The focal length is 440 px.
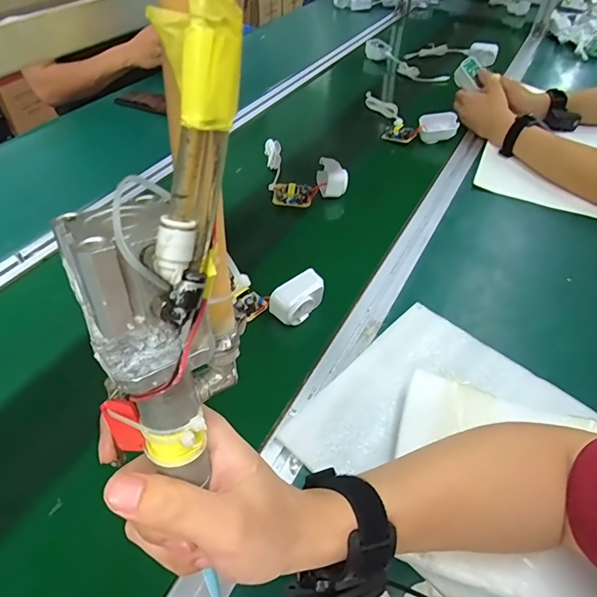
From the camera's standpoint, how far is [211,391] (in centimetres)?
19.8

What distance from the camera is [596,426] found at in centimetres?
41.9

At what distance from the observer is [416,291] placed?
58.4cm

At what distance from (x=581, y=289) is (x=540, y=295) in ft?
0.191

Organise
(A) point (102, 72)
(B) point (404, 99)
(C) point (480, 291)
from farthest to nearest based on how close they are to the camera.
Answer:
(B) point (404, 99) → (A) point (102, 72) → (C) point (480, 291)

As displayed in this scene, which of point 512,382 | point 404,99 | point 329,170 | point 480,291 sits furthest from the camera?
point 404,99

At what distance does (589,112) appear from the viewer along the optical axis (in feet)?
3.877

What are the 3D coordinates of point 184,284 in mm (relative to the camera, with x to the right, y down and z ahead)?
(-34, -4, 132)

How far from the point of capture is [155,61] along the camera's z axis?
40.67 inches

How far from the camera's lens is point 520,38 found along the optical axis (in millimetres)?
1802

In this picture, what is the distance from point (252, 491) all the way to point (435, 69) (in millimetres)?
1460

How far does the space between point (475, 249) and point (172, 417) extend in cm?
55.7

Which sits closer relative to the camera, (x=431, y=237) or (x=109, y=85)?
(x=431, y=237)

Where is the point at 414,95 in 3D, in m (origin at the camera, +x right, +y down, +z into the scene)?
(0.309, -0.542, 1.177)

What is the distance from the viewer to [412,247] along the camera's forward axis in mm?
641

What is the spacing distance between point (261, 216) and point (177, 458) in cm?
60.5

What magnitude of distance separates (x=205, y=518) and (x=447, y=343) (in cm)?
37.7

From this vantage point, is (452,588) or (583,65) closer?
(452,588)

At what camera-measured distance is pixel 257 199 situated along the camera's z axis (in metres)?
0.750

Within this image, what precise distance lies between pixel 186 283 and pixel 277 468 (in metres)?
0.322

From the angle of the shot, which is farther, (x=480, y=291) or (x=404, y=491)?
(x=480, y=291)

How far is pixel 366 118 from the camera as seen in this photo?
1339mm

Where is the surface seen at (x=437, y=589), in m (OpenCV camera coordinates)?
(0.107, 0.224, 0.339)
